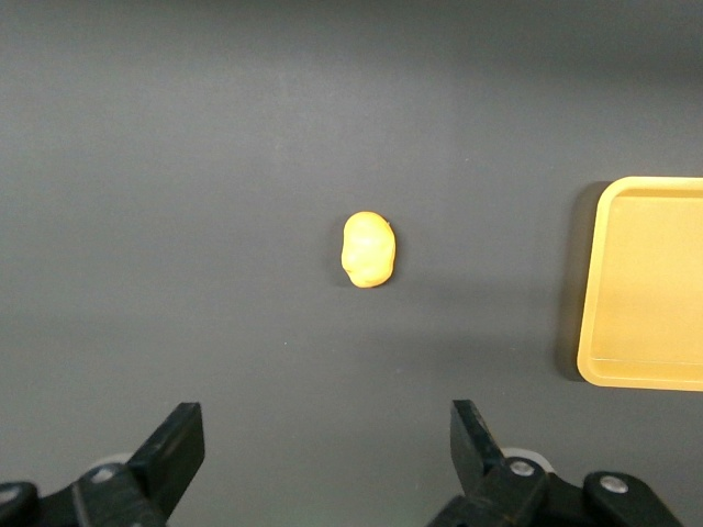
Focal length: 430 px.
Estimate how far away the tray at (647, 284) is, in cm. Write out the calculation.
True size: about 26.4 cm
Edge pixels: (639, 177), (639, 388)
Apparent size = 388 - 177 = 211 px
Distance from the camera = focal length * true size / apparent size = 430 * 26.4 / 211 = 53.8 cm
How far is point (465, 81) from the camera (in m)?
0.50
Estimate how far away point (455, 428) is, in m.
0.14
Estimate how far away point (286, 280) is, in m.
0.57
